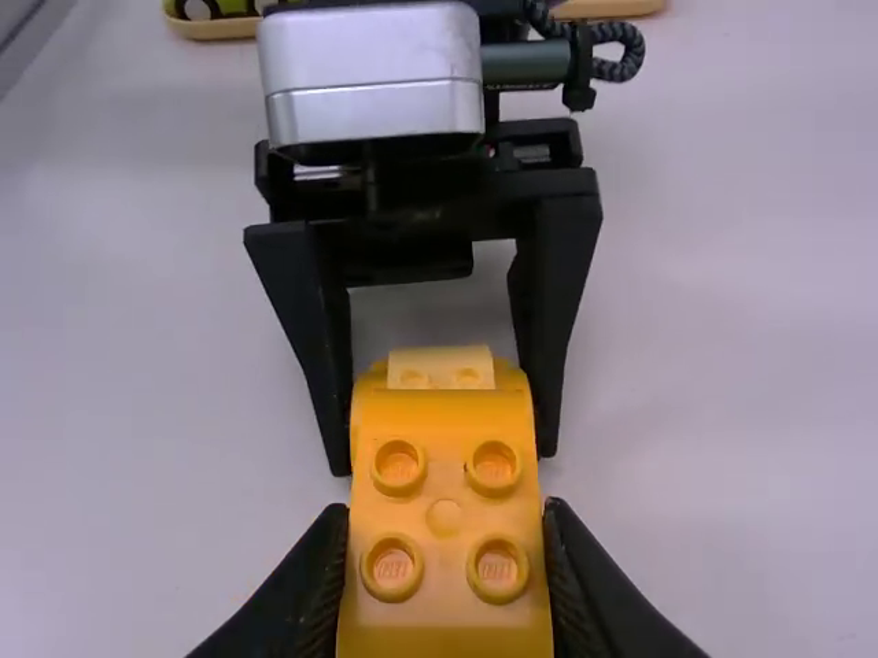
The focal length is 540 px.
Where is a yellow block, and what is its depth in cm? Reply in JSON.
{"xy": [446, 559], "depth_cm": 8.6}
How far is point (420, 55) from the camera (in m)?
0.096
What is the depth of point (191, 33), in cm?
37.3
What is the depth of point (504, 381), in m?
0.144
